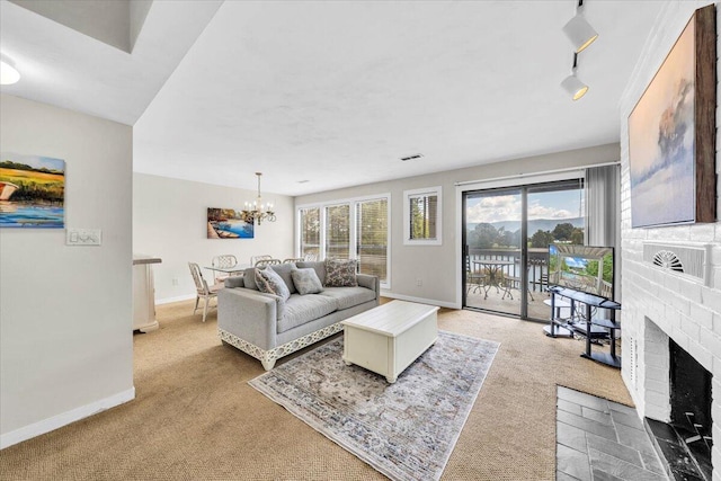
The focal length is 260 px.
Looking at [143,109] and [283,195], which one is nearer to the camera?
[143,109]

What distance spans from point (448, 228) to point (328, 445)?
3701 millimetres

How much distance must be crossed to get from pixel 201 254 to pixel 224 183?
1534 millimetres

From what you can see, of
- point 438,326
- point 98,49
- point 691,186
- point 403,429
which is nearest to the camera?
point 691,186

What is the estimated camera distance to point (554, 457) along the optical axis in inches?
59.2

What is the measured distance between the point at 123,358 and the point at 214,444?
1.05m

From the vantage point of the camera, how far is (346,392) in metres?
2.10

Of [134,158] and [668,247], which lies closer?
[668,247]

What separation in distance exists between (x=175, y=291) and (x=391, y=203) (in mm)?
4500

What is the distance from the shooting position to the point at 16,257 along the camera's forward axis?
1.60 meters

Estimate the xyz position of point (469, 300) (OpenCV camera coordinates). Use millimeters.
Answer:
(1884, 1035, 4539)

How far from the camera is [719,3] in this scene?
0.95 meters

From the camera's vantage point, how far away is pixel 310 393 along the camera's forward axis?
2.07 m

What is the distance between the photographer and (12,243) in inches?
62.5

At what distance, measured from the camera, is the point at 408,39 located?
5.13 ft

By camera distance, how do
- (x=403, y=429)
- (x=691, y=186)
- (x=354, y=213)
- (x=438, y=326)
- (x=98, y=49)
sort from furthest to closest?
(x=354, y=213), (x=438, y=326), (x=403, y=429), (x=98, y=49), (x=691, y=186)

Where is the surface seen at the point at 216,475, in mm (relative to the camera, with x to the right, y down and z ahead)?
(-758, 1243, 1383)

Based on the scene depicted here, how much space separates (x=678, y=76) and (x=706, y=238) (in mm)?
734

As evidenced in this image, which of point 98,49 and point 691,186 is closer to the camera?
point 691,186

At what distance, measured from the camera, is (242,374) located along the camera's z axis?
93.6 inches

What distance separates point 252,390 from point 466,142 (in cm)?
346

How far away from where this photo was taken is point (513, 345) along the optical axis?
301 cm

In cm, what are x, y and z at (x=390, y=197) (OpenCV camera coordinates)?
(60, -86, 527)
